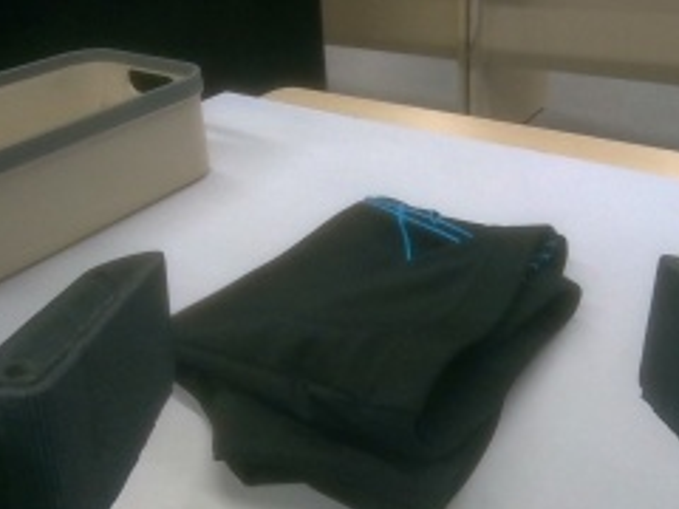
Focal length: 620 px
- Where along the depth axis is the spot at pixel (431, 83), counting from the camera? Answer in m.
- Roughly 2.196 m.
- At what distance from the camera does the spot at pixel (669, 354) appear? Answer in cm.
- Roughly 8.7 cm.
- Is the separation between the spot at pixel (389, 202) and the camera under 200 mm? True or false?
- False.
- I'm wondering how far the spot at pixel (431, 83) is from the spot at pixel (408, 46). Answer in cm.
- Roughly 28.7 cm.
